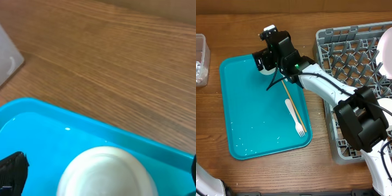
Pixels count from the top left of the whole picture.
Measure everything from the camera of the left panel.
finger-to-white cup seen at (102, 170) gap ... 12 mm.
